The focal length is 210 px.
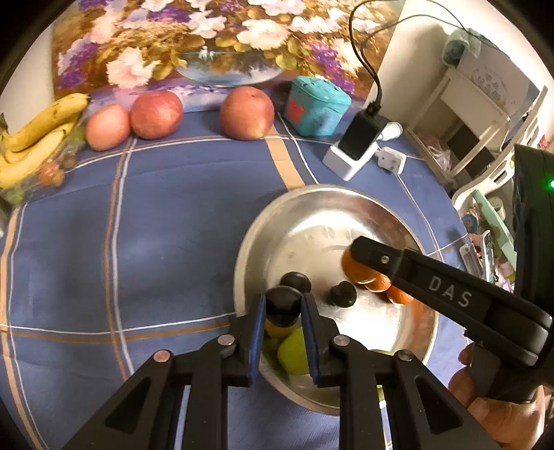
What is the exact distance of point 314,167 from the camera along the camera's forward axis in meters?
0.274

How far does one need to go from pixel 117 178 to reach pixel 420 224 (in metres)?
0.437

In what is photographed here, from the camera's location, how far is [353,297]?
0.184 m

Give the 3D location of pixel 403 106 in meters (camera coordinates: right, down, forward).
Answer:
(0.351, -0.389, 0.438)

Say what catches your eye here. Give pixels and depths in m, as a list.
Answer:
- teal box [317, 105]: 0.252 m
- steel bowl [256, 232]: 0.174 m
- white power strip [345, 163]: 0.266 m
- small black fruit [282, 304]: 0.122 m

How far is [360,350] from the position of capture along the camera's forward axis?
6.8 cm

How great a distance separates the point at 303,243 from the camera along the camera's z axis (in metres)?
0.218

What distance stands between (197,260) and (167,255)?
0.096ft

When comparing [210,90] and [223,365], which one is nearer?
[223,365]

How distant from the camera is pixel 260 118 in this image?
234 mm

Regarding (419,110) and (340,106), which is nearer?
(340,106)

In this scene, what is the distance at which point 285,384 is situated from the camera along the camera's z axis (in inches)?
5.05

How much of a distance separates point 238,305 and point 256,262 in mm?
44

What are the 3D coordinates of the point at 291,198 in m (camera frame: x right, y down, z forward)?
(0.011, -0.043, 0.200)

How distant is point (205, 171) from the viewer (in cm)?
22.4

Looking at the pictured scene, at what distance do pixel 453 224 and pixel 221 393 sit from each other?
48.9cm

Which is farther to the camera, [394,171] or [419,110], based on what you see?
[419,110]

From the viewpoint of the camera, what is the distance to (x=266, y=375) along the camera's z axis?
12.8 cm
